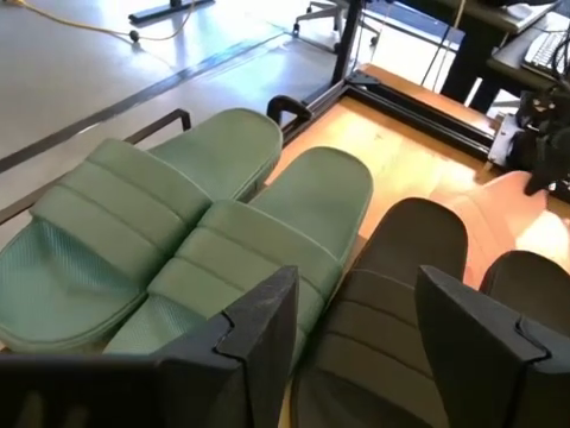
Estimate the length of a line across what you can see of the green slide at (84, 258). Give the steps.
Real size: about 22.4 cm
Opposite edges: (2, 340), (234, 109)
Apparent size = sqrt((234 - 2)^2 + (340 - 109)^2) = 327 px
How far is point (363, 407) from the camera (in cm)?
19.6
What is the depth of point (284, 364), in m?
0.087
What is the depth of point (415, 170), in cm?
65.9
